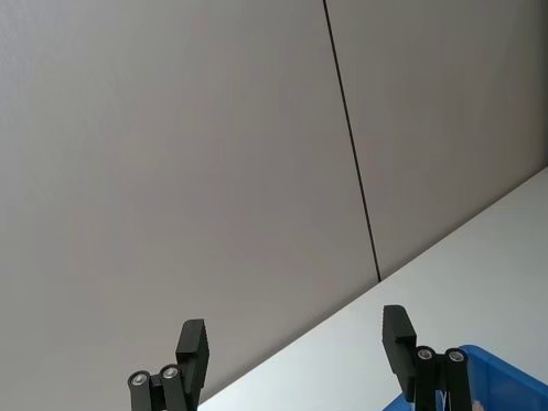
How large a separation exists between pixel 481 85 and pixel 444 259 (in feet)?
0.87

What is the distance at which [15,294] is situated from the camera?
36.8 cm

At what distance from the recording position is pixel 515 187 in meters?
0.75

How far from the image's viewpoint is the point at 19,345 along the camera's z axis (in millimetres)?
379

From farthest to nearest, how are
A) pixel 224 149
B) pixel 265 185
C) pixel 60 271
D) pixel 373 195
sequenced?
pixel 373 195, pixel 265 185, pixel 224 149, pixel 60 271

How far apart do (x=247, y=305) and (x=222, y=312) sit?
32 millimetres

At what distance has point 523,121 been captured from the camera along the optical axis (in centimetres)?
71.3

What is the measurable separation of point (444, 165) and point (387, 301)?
0.22m

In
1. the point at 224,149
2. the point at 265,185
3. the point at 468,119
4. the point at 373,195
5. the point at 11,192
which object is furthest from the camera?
the point at 468,119

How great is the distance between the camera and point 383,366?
48.0 centimetres

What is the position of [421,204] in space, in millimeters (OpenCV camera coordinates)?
(215, -2, 630)

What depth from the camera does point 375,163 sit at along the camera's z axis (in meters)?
0.56

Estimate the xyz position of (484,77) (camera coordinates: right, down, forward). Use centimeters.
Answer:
(31.6, -19.2, 63.3)

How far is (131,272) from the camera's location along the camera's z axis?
41.9cm

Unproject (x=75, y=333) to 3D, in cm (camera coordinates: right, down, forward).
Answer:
(-18.0, 11.6, 40.3)

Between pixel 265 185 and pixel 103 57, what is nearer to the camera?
pixel 103 57

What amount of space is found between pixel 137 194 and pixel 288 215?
0.578ft

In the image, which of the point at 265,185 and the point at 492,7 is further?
the point at 492,7

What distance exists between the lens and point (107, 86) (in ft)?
1.21

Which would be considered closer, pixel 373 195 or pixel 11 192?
pixel 11 192

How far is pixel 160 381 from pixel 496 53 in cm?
67.5

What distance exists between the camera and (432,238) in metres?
0.66

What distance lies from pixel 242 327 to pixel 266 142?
0.696 feet
